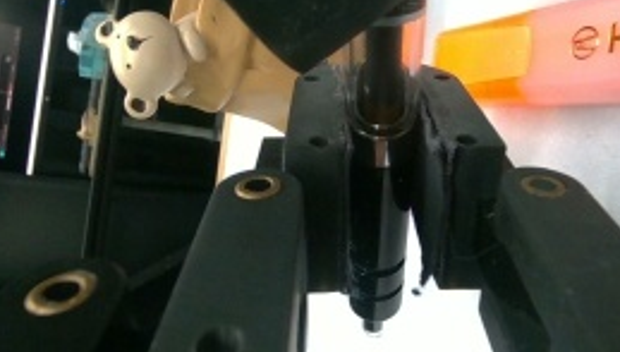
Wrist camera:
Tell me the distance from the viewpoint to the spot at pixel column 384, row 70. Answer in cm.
I'd estimate 8.4cm.
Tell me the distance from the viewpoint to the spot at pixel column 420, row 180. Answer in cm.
I'd estimate 9.4cm.
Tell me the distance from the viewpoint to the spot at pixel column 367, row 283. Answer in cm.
I'd estimate 10.7cm.
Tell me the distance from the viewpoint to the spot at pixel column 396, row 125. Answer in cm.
I'd estimate 9.0cm.
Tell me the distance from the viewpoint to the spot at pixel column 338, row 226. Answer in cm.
I'd estimate 8.6cm.
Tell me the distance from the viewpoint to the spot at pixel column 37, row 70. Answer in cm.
I'd estimate 149.2cm.
